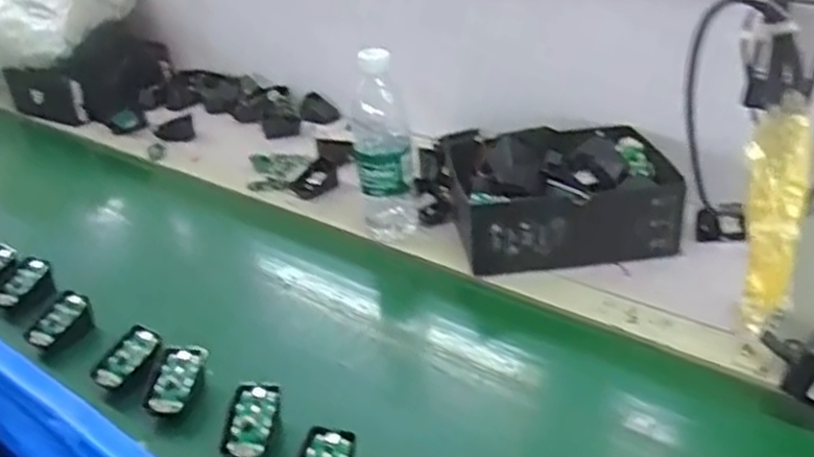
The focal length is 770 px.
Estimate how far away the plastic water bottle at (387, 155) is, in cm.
90.8
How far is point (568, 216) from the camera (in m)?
0.863
